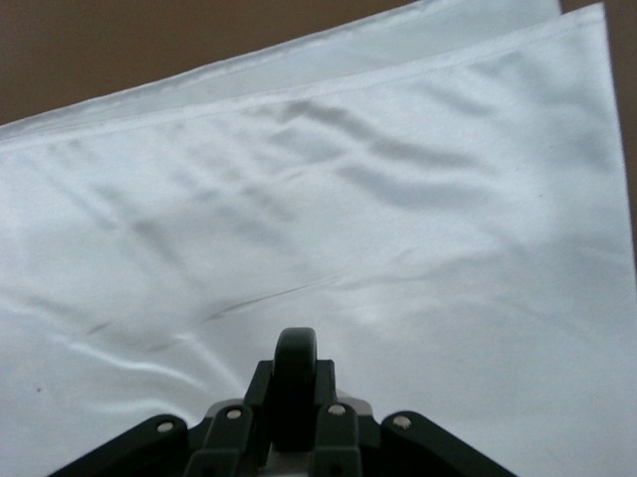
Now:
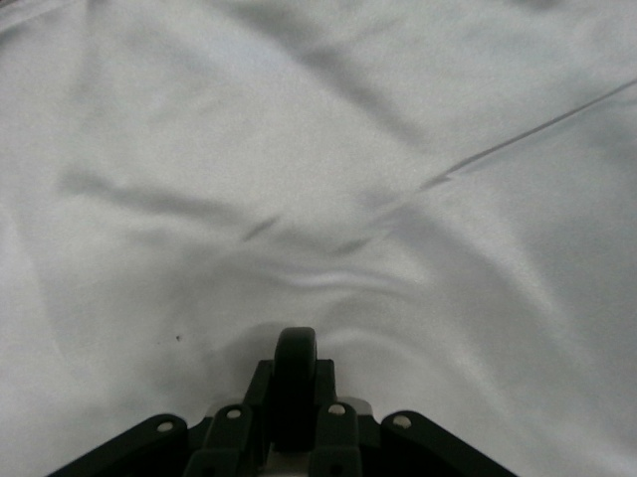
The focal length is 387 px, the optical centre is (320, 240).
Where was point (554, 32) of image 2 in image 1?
[297, 233]
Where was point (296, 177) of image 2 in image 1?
[125, 297]
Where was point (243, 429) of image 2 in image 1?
on the gripper
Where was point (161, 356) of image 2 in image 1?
[24, 401]
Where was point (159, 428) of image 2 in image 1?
on the gripper
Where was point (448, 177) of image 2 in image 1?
[224, 313]
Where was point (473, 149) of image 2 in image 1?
[241, 298]
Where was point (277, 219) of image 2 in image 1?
[111, 322]
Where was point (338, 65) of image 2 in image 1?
[157, 229]
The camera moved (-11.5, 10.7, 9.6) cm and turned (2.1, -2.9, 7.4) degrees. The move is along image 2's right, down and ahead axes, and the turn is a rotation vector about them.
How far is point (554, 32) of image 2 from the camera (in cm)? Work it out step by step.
Same point in image 1: (297, 233)
Lens distortion: small
Corrected for the turn = (297, 233) rotated by (-2.1, 2.9, -7.4) degrees = (317, 249)
Shift in x = 317 - 554 = -237 px
Pixels from centre = 317 - 320 = -3 px
Depth = (focal length · move right - pixels from centre · move ahead) / shift = (387 · (-11.5) - (-3) · 9.6) / (-237) = (-4450.5 - (-28.8)) / (-237) = -4421.7 / (-237) = 18.7 cm
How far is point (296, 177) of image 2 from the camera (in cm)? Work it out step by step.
Same point in image 1: (125, 297)
Lens distortion: small
Corrected for the turn = (125, 297) rotated by (-2.1, 2.9, -7.4) degrees = (157, 333)
Shift in y = 333 - 177 = 156 px
Pixels from centre = 333 - 240 = 93 px
Depth = (focal length · move down - pixels from centre · move ahead) / shift = (387 · 10.7 - 93 · 9.6) / 156 = (4140.9 - 892.8) / 156 = 3248.1 / 156 = 20.8 cm
